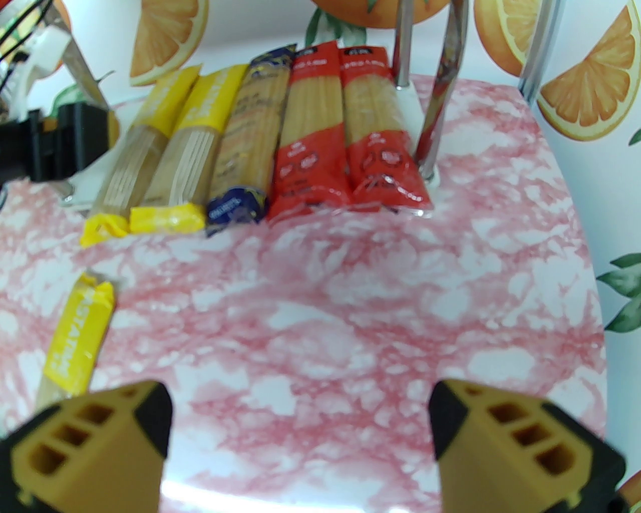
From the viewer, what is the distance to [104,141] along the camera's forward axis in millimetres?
237

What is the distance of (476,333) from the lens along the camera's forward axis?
30.5cm

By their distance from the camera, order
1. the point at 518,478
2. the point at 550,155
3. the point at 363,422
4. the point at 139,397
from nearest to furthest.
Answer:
the point at 518,478 → the point at 139,397 → the point at 363,422 → the point at 550,155

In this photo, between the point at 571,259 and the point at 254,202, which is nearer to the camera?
the point at 254,202

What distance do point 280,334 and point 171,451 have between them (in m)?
0.18

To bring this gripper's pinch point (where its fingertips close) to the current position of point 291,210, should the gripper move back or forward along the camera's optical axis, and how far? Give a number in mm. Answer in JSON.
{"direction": "forward", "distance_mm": 205}

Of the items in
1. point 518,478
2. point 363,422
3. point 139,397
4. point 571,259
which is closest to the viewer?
point 518,478

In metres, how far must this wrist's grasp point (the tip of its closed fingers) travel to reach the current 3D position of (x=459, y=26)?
0.23

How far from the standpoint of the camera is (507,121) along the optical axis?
1.434 feet

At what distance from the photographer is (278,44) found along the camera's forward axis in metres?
0.51

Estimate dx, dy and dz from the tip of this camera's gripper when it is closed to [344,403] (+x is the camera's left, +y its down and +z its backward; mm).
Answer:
(-40, 105, -203)

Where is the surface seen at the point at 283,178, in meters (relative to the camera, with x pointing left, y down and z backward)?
(0.015, -0.057, -0.296)

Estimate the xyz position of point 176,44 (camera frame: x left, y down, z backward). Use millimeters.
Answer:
(228, -366, -503)

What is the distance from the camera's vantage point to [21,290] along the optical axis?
1.310 feet

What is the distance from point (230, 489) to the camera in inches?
10.18

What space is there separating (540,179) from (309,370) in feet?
1.34

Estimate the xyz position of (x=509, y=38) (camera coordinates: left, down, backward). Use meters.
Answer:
(-0.373, -0.364, -0.411)

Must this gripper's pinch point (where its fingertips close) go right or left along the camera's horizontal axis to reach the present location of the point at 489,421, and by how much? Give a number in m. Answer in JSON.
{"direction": "right", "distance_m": 0.042}

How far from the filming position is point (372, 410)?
28.6cm

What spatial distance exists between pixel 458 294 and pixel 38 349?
56.2 cm

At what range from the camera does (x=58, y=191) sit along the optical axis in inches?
14.31

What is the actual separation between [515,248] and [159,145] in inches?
17.42

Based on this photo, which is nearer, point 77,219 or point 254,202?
point 254,202

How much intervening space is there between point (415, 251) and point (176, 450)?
0.34 m

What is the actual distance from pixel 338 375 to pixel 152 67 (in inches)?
24.74

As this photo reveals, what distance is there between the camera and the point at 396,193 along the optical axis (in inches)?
10.84

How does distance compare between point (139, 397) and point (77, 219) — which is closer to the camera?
point (139, 397)
